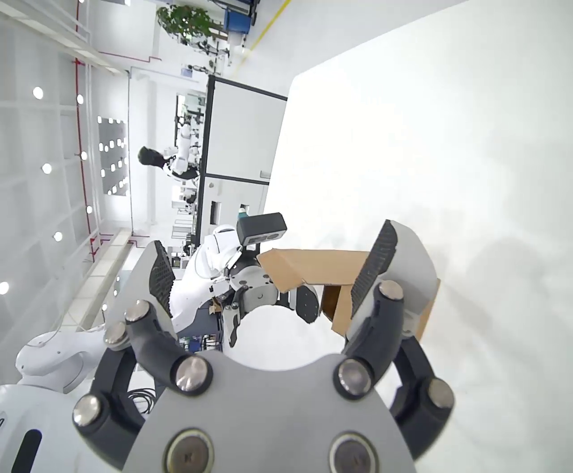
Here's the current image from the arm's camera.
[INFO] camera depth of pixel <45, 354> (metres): 0.4
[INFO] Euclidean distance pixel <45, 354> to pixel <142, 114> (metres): 6.9
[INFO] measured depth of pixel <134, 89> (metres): 5.4
